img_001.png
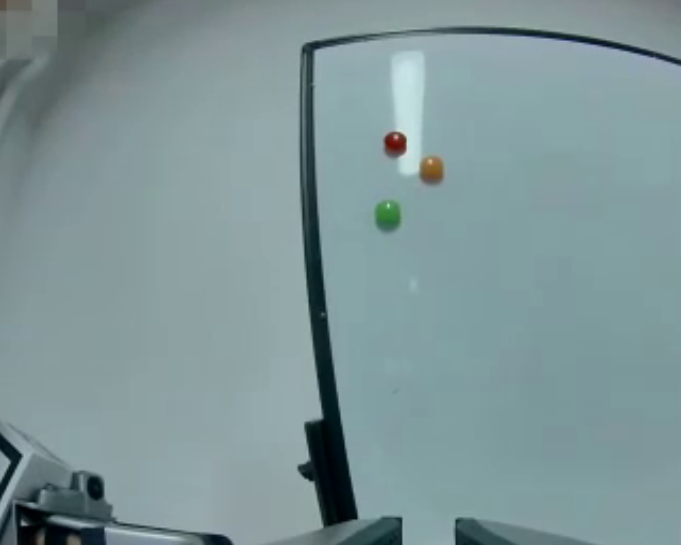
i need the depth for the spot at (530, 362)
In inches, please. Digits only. 11.7
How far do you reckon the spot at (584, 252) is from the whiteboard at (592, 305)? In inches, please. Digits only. 2.7
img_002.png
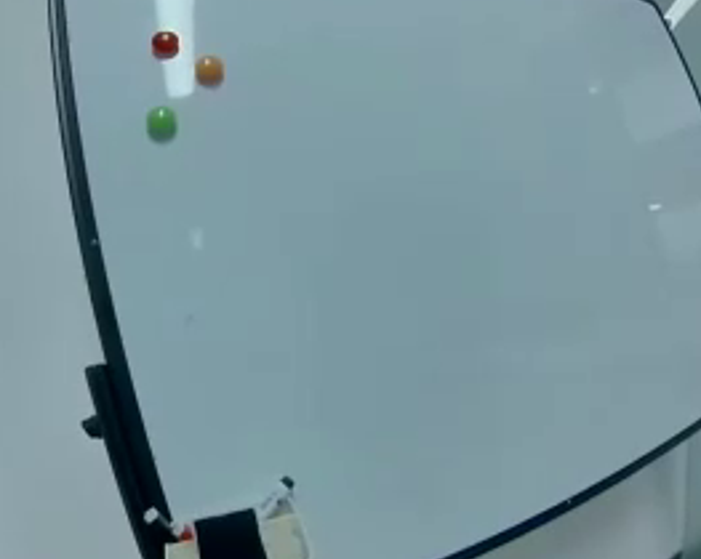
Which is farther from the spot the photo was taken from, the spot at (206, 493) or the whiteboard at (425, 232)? whiteboard at (425, 232)
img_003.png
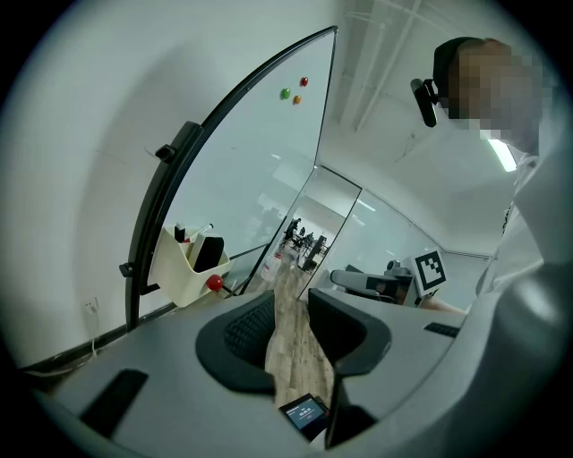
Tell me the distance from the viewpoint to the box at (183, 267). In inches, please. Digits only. 6.9
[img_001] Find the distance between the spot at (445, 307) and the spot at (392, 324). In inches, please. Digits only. 2.4
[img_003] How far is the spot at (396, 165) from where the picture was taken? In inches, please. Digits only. 84.3
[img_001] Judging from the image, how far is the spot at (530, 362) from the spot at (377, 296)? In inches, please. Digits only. 7.4
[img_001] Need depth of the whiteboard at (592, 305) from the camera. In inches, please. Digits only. 11.8
